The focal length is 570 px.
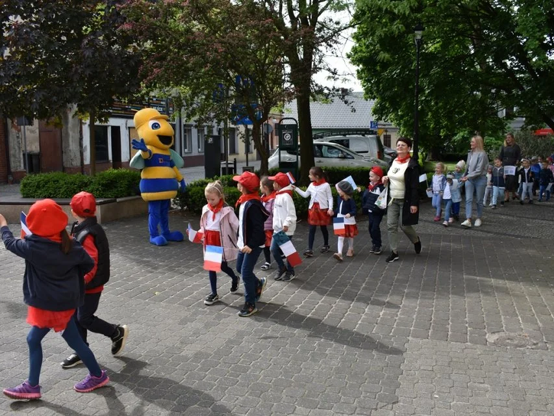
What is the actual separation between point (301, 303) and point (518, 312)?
2.45m

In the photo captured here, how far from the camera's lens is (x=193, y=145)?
128 feet

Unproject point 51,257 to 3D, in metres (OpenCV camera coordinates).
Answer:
(-1.63, 0.36, 4.18)

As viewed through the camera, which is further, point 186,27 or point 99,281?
point 186,27

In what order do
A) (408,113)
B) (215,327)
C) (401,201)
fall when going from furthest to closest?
(408,113), (401,201), (215,327)

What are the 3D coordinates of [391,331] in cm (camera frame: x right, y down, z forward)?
(117, 126, 583)

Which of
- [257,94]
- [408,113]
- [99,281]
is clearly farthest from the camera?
[408,113]

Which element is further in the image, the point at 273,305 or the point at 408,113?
the point at 408,113

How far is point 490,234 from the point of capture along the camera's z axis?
37.2ft

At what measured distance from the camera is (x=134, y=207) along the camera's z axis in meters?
13.3

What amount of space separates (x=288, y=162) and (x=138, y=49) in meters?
7.29

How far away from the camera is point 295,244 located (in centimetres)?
1032

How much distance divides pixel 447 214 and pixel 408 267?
13.5ft

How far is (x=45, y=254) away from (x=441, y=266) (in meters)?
6.11

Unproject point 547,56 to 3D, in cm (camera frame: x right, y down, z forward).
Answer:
(599, -335, 1264)

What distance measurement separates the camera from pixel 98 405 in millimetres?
4251

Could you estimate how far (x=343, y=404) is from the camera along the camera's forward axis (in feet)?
14.0

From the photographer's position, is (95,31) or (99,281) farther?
(95,31)

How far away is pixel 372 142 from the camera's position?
22.6 m

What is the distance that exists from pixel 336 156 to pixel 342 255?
1177 cm

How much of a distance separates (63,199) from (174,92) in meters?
3.96

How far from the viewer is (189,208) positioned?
1337 centimetres

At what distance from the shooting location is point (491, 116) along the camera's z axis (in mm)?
18412
